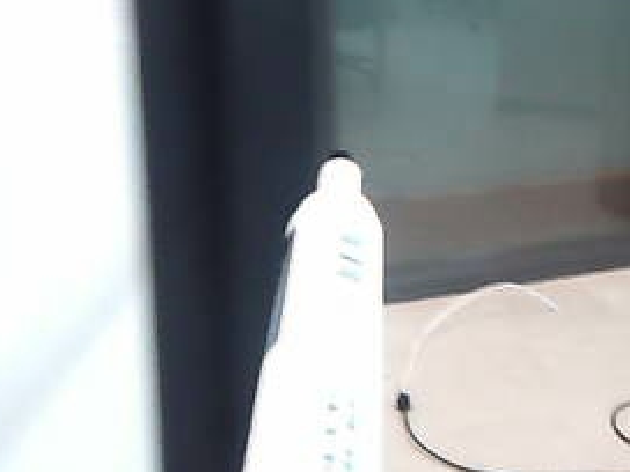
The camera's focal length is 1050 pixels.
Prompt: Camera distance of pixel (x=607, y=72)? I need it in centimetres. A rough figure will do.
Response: 261

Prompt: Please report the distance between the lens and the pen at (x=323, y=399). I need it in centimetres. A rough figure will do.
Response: 12

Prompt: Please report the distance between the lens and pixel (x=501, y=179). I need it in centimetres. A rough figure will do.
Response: 266

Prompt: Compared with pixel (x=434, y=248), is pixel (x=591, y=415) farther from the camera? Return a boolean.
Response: false

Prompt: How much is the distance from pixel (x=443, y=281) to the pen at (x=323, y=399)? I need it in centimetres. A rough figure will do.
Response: 260

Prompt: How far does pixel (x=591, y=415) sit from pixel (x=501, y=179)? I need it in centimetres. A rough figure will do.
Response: 71

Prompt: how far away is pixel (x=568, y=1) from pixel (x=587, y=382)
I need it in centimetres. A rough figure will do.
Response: 92

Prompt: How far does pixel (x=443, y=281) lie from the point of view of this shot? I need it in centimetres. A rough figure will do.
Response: 270

